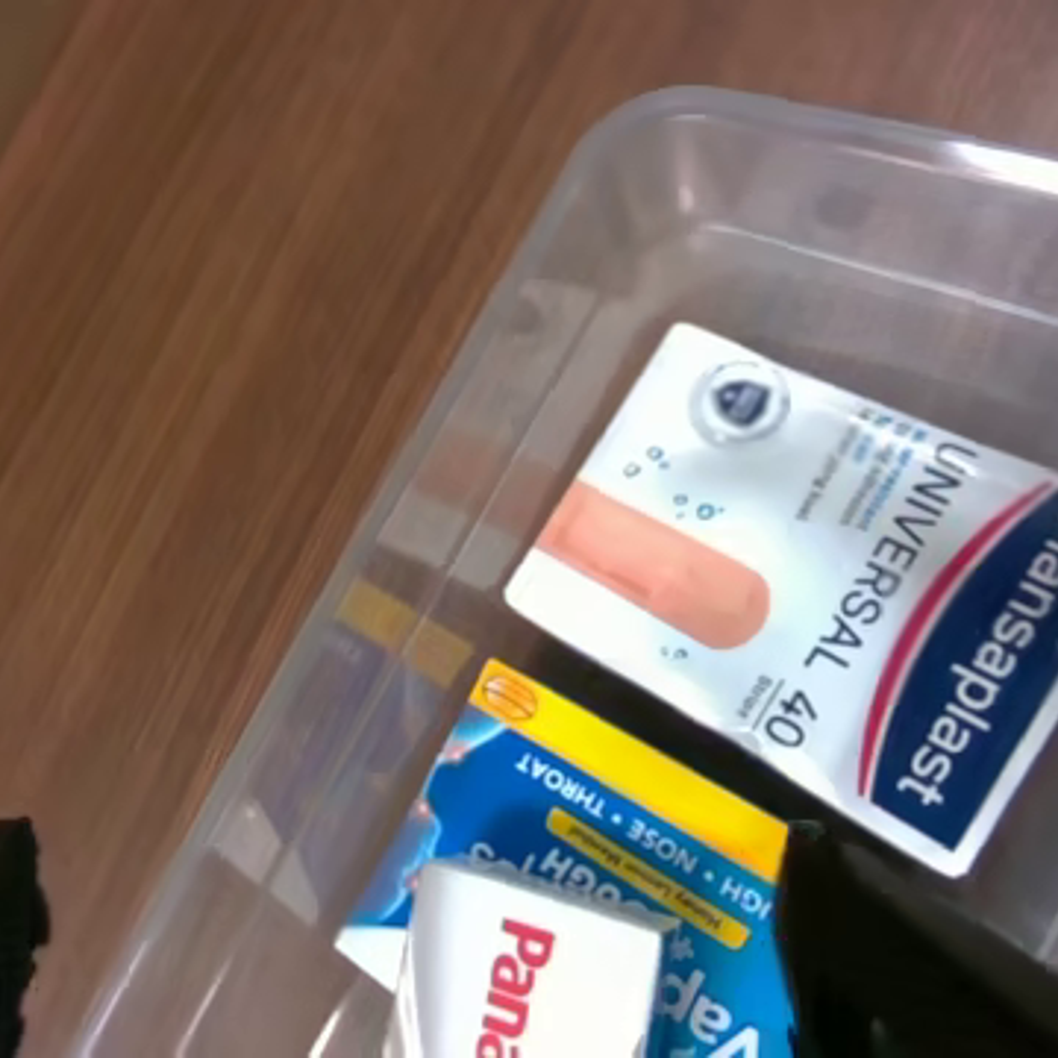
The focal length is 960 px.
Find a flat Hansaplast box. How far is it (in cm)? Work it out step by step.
Position in the image: (839, 601)
Endpoints: (732, 737), (924, 420)
Size in the image = √((924 - 732)² + (737 - 420)²) = 371 px
True size ≈ 7.7 cm
Depth = focal length · true size / size in the image = 960 · 7.7 / 371 = 19.9 cm
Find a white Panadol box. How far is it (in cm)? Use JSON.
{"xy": [533, 985], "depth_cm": 18.4}
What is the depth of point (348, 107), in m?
0.335
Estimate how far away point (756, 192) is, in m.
0.185
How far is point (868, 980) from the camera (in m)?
0.076
